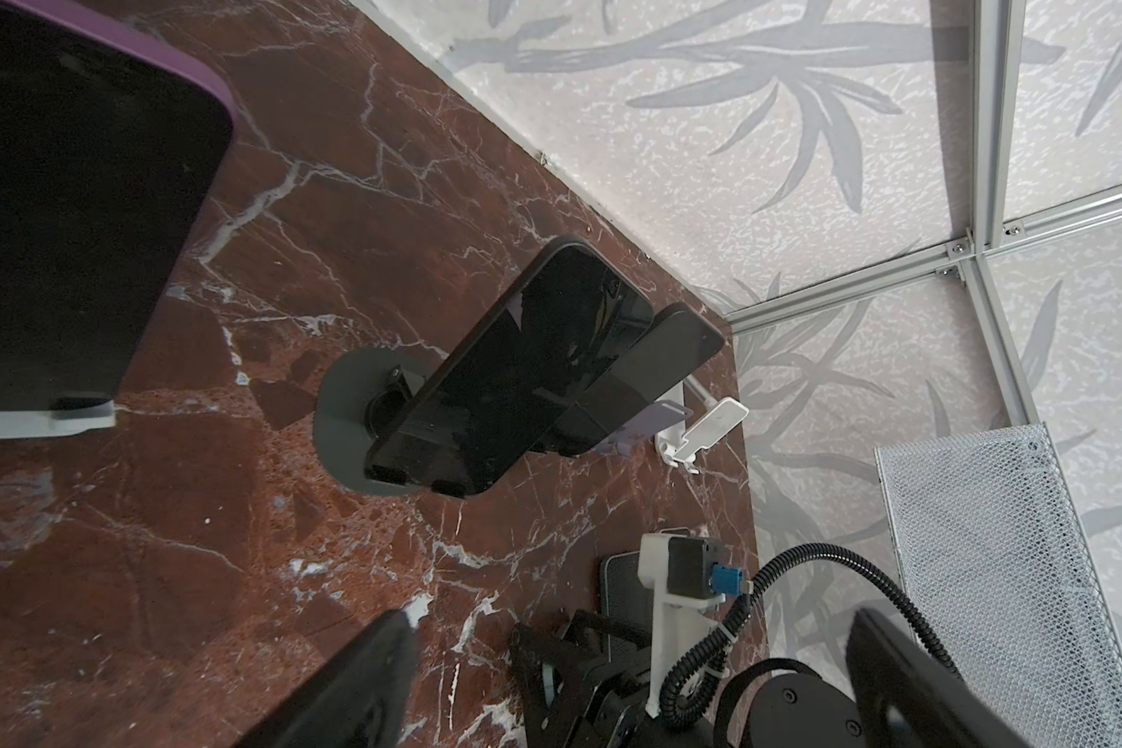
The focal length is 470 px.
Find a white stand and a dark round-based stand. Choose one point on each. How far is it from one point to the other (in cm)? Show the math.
White stand: at (682, 627), depth: about 27.6 cm
Dark round-based stand: at (353, 390), depth: about 27.0 cm
Gap in the image plane: about 23.1 cm
Depth gap = 27.6 - 27.0 = 0.6 cm
Total distance = sqrt(gap in the image plane^2 + depth gap^2) = sqrt(23.1^2 + 0.6^2) = 23.1 cm
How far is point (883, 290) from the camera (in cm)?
75.2
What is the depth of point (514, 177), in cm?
42.7
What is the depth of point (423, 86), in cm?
36.1
